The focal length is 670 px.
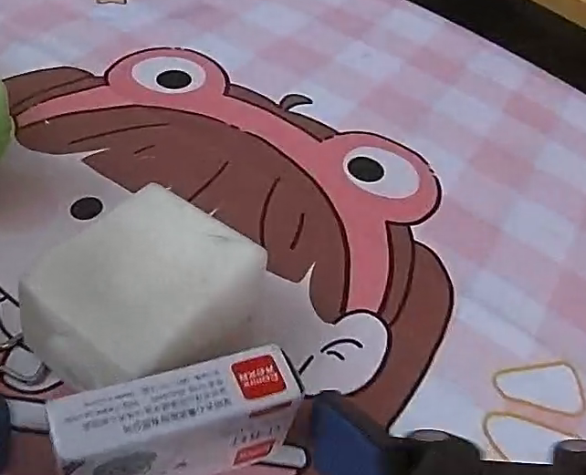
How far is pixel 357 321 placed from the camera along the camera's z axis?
0.657 feet

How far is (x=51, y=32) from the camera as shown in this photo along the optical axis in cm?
28.0

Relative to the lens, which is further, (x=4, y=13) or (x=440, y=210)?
(x=4, y=13)

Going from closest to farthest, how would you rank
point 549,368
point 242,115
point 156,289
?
point 156,289
point 549,368
point 242,115

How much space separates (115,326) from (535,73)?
0.901ft

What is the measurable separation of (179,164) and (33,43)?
100 mm

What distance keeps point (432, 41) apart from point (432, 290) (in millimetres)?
169

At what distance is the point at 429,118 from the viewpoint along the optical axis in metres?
0.284

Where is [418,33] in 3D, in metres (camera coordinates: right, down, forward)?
(0.067, -0.104, 0.338)

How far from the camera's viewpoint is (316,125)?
0.263 m

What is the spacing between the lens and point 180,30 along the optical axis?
29.7 centimetres

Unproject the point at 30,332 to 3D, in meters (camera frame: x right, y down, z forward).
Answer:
(-0.064, 0.024, 0.159)

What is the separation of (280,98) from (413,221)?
0.077 metres

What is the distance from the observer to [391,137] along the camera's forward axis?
26.8cm

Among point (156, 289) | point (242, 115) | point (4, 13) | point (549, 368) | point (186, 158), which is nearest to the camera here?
point (156, 289)

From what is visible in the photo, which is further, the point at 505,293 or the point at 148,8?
the point at 148,8

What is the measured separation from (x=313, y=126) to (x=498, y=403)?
0.128m

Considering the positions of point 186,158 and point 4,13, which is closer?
point 186,158

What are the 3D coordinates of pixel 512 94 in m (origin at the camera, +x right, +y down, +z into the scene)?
(0.108, -0.068, 0.315)

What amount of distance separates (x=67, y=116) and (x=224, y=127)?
0.194 ft

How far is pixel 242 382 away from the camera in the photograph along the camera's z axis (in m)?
0.142

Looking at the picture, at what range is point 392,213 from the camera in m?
0.236

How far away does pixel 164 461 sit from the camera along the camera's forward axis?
139mm
